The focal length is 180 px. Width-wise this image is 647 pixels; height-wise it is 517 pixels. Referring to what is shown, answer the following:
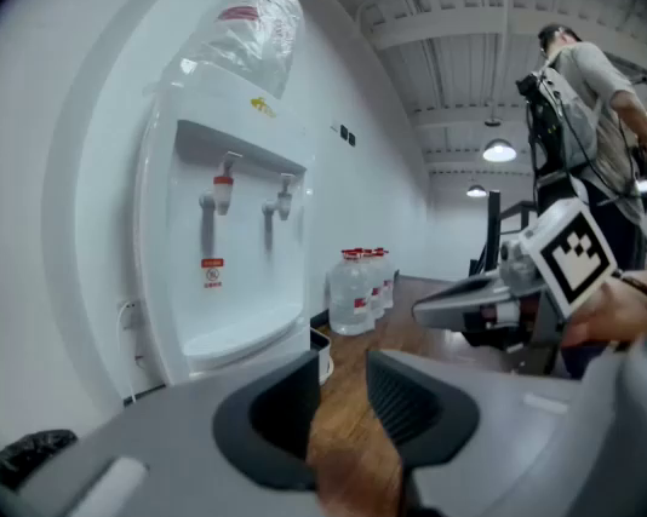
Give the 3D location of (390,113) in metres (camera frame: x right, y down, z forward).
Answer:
(0.804, -1.783, 1.802)

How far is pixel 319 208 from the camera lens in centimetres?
102.7

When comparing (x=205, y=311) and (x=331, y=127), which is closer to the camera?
(x=205, y=311)

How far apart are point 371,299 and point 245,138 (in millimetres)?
1044

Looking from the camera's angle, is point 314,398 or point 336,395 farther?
point 336,395

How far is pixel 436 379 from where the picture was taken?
62mm

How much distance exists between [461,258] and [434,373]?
4.531 m

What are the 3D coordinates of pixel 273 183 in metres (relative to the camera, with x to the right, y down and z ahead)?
(-0.091, -0.136, 0.312)

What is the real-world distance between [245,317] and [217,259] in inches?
4.32

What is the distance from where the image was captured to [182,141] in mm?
166

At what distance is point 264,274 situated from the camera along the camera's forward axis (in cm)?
31.9

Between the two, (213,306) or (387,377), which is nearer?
(387,377)

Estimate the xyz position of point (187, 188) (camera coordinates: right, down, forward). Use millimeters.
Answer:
(-174, -90, 195)

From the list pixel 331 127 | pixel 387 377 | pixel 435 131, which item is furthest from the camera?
pixel 435 131

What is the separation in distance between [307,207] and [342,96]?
1288 millimetres

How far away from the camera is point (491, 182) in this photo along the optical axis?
10.554 feet

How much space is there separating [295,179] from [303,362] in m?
0.331

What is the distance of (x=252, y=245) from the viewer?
0.295 metres

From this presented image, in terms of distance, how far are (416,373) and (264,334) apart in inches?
9.47

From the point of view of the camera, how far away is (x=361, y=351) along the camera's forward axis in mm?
862

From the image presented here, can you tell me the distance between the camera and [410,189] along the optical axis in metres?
2.555

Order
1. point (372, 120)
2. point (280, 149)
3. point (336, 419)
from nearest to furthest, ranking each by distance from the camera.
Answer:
point (280, 149) < point (336, 419) < point (372, 120)

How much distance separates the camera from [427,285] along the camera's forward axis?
2145 millimetres
